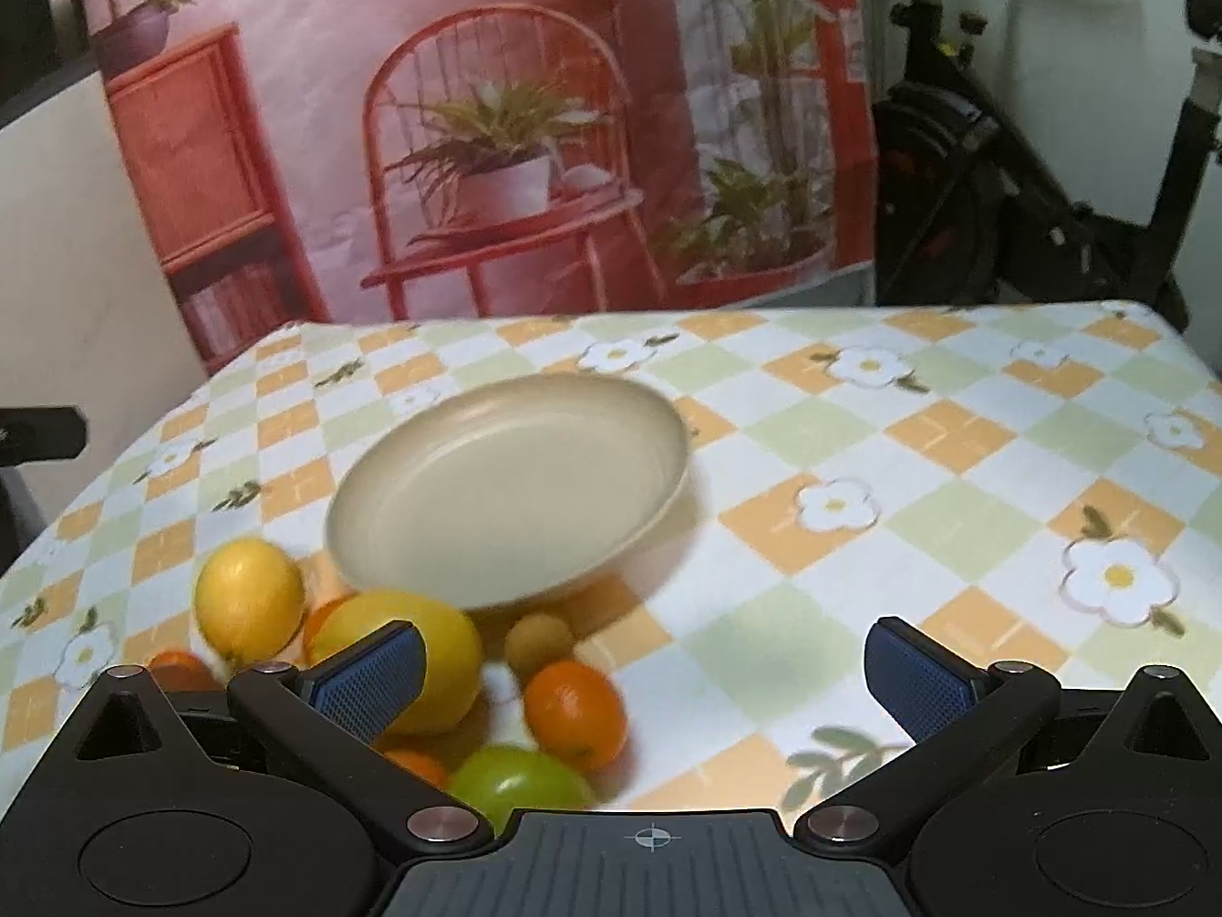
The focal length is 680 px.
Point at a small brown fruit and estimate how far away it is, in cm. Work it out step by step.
Pixel: (540, 641)
Endpoints: (505, 662), (567, 624)
Size in pixels = √((567 - 505)² + (662 - 624)²) = 73 px
True size ≈ 2.9 cm
Distance from the camera = focal length · true size / size in pixels = 680 · 2.9 / 73 = 27.0 cm
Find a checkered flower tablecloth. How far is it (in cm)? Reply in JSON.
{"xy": [950, 484], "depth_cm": 31.4}
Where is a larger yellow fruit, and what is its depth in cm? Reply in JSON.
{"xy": [451, 663], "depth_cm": 23.1}
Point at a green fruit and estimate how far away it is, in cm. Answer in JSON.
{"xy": [517, 786], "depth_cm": 18.0}
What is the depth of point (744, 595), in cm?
28.3
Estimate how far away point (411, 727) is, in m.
0.225
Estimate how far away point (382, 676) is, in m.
0.113
